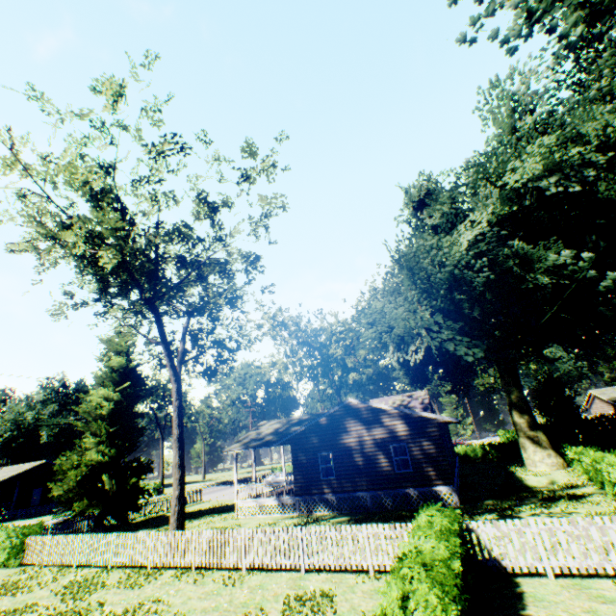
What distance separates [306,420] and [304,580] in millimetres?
15731

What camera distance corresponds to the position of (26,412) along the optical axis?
6147 centimetres

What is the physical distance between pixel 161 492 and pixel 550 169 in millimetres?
58760

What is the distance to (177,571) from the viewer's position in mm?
12727

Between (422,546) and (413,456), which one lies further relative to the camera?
(413,456)

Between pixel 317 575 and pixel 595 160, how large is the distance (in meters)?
23.9

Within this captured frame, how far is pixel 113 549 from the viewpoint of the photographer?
47.8 ft

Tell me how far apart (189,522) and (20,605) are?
41.5ft

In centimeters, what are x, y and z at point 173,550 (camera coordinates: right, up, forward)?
(-577, -1041, 1324)

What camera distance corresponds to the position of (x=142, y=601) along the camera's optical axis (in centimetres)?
1035

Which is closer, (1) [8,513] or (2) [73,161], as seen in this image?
(2) [73,161]

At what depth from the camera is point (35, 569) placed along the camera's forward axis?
1585 centimetres

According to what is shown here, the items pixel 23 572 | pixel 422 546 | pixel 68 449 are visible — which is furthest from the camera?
pixel 68 449

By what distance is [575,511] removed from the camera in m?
13.8

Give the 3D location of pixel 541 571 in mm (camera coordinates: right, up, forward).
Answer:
(6424, -7245, 8477)

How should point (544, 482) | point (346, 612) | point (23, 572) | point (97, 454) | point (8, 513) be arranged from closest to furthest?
point (346, 612), point (23, 572), point (544, 482), point (97, 454), point (8, 513)

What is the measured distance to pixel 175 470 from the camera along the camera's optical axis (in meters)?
16.2

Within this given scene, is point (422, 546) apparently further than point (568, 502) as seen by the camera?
No

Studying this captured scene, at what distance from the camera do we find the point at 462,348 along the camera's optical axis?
72.3 feet

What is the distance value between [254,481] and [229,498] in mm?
11431

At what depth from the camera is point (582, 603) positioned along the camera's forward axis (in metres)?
7.16

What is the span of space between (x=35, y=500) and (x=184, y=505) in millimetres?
49224

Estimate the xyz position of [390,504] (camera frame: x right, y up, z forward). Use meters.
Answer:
(4.97, -11.88, 18.59)
